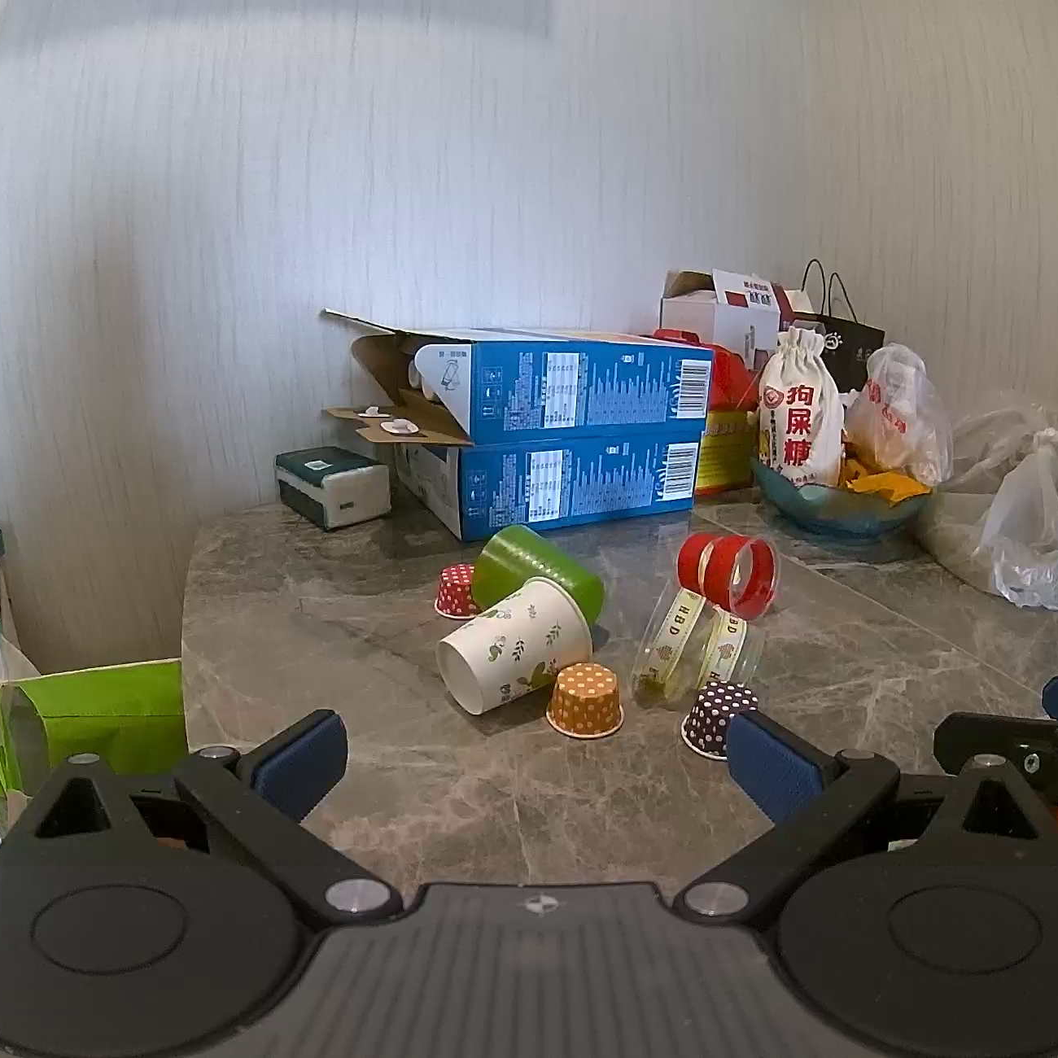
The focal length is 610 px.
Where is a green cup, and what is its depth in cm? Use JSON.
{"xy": [515, 556], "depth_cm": 45.2}
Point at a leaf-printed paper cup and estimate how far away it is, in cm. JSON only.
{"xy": [533, 633], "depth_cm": 37.2}
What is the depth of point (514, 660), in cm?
36.3
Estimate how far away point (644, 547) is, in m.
0.634
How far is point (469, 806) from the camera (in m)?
0.309
